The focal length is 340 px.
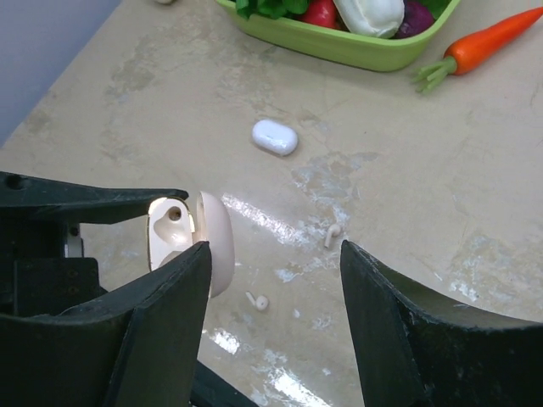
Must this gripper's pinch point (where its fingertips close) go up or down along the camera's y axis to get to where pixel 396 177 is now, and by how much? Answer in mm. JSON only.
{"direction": "up", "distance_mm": 57}

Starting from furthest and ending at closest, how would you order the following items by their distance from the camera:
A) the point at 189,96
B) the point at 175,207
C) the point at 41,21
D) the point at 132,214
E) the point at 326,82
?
1. the point at 41,21
2. the point at 189,96
3. the point at 326,82
4. the point at 132,214
5. the point at 175,207

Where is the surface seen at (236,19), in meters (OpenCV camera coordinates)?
(-0.065, -0.293, 0.513)

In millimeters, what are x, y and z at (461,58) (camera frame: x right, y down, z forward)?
(235, -194, 424)

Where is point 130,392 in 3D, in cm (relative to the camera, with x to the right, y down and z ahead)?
(-3.2, 4.0, 7.1)

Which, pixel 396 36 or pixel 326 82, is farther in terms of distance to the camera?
pixel 326 82

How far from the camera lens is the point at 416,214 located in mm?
405

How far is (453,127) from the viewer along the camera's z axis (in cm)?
43.2

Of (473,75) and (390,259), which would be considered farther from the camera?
(473,75)

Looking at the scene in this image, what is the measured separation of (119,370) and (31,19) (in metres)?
0.719

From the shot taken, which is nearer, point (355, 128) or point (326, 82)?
point (355, 128)

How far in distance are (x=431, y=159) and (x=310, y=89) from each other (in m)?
0.199

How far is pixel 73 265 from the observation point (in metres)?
0.201

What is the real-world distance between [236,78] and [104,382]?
1.709ft

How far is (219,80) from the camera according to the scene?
0.529 metres

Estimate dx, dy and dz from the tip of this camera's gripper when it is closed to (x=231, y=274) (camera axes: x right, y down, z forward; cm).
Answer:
(-2.1, 1.4, 1.1)

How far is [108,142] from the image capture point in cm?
53.1

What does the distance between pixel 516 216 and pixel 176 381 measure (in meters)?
0.420

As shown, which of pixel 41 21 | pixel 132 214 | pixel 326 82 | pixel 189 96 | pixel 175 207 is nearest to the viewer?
pixel 175 207

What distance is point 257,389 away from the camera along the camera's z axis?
0.376 meters

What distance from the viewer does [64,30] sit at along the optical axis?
0.604m

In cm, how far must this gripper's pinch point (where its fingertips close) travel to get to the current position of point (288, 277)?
26.9

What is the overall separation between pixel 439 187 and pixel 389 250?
10.2 centimetres

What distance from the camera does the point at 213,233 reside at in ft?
0.512

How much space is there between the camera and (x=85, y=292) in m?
0.204

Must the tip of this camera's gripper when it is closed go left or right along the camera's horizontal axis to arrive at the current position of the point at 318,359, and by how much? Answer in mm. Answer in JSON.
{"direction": "right", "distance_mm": 47}

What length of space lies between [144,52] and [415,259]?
554 mm
